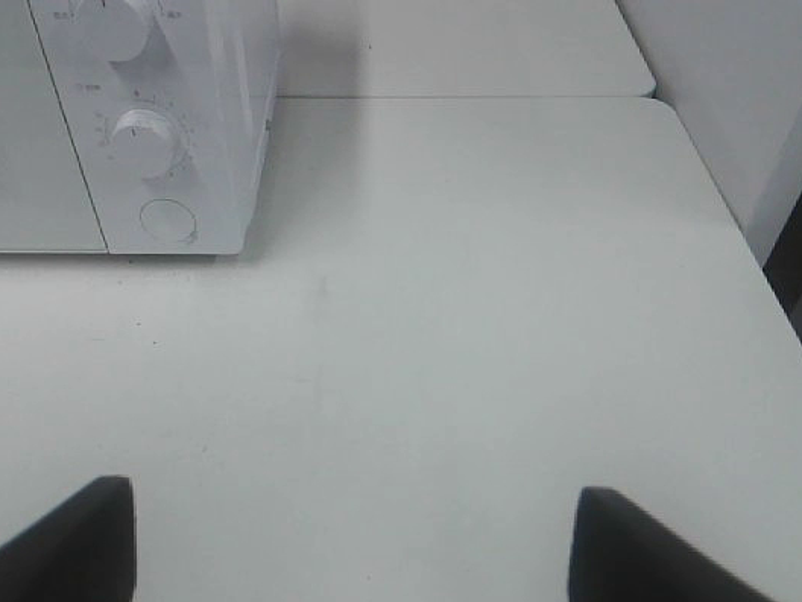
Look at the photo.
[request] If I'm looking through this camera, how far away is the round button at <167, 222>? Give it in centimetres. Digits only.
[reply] 49.6
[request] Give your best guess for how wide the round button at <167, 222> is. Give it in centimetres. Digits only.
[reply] 3.5
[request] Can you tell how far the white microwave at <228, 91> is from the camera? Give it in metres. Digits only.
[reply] 0.456
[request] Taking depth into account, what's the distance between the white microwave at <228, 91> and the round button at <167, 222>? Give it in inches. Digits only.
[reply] 3.7
